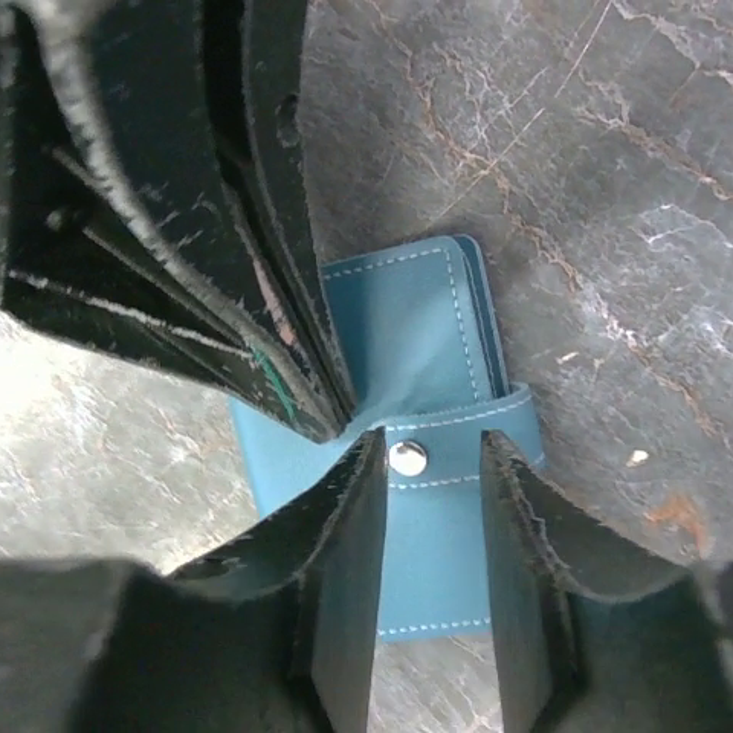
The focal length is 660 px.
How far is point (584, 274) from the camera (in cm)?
17.2
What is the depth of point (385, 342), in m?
0.169
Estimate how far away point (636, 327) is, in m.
0.171
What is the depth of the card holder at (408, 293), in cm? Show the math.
Actual size ≈ 10.4 cm
Edge pixels: (344, 262), (442, 634)
Apparent size = √((442 - 344)² + (634 - 262)²) = 385 px
Distance from the camera = focal length × actual size / apparent size = 660 × 10.4 / 385 = 17.8 cm
